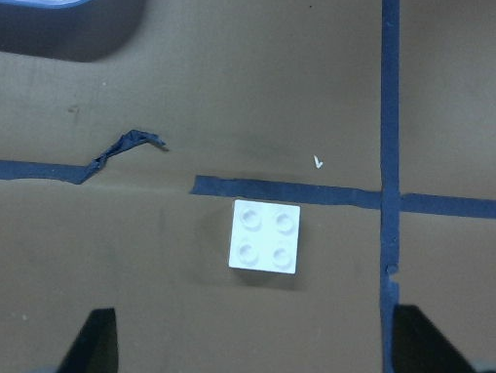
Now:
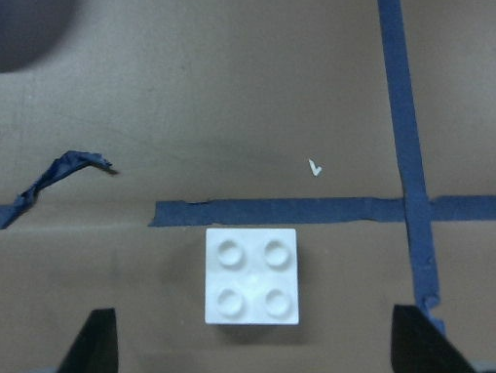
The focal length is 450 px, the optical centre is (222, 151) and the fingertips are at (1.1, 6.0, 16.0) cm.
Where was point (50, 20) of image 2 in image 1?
[123, 22]
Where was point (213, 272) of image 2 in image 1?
[238, 232]
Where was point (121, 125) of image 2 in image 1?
[173, 114]
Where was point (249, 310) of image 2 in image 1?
[261, 261]
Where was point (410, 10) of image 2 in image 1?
[406, 46]
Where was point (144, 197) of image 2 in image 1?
[187, 171]
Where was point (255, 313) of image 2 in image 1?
[265, 263]
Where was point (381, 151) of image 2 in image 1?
[369, 155]
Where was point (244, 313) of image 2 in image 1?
[257, 262]
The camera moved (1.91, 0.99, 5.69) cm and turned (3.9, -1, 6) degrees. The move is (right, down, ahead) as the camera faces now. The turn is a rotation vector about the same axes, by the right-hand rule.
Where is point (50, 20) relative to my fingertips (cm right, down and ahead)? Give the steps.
Match in image 1: (123, 22)
Lens distortion: small
Corrected for the turn = (123, 22) rotated by (-3.9, 1, -6) degrees = (122, 65)
Parallax in x = 122 − 50 = 72 px
Pixels from centre = 122 − 222 = -100 px
Depth = (focal length × move right − pixels from centre × move ahead) / parallax = (450 × 1.91 − (-100) × 5.69) / 72 = (859.5 − (-569)) / 72 = 1428.5 / 72 = 19.8 cm
Right of the camera = (x − centre x) × depth / focal length = (50 − 222) × 19.8 / 450 = -7.6 cm
Down from the camera = (y − centre y) × depth / focal length = (20 − 151) × 19.8 / 450 = -5.8 cm
Offset = (right, down, depth) − fingertips = (-7.6, -5.8, 19.8) − (1.1, 6.0, 16.0) = (-8.7, -11.8, 3.8) cm
Between the fingers? no
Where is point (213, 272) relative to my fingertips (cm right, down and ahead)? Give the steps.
Match in image 1: (238, 232)
Lens distortion: small
Corrected for the turn = (238, 232) rotated by (-3.9, 1, -6) degrees = (256, 262)
Parallax in x = 256 − 213 = 43 px
Pixels from centre = 256 − 222 = 34 px
Depth = (focal length × move right − pixels from centre × move ahead) / parallax = (450 × 1.91 − 34 × 5.69) / 43 = (859.5 − 193.46) / 43 = 666.04 / 43 = 15.5 cm
Right of the camera = (x − centre x) × depth / focal length = (213 − 222) × 15.5 / 450 = -0.3 cm
Down from the camera = (y − centre y) × depth / focal length = (272 − 151) × 15.5 / 450 = 4.2 cm
Offset = (right, down, depth) − fingertips = (-0.3, 4.2, 15.5) − (1.1, 6.0, 16.0) = (-1.4, -1.8, -0.5) cm
Between the fingers? no
